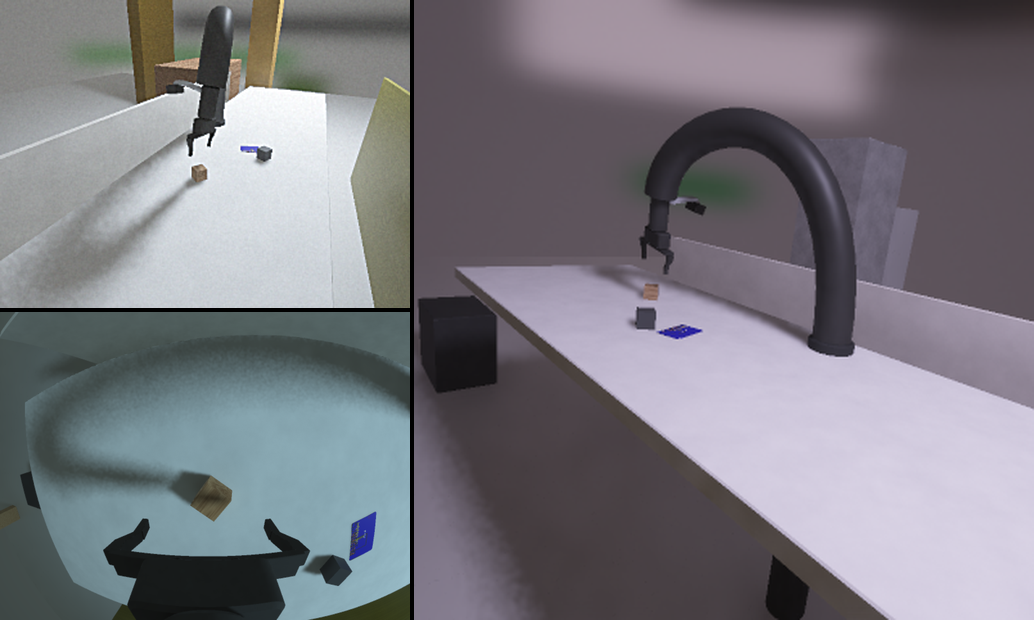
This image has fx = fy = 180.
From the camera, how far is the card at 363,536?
20.7 centimeters.
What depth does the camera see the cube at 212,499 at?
19.9 centimeters.
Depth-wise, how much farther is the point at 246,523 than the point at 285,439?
3.2 centimeters.
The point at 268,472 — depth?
21.5 centimeters.
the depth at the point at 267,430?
20.5 centimeters.
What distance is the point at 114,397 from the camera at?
22.8 centimeters.
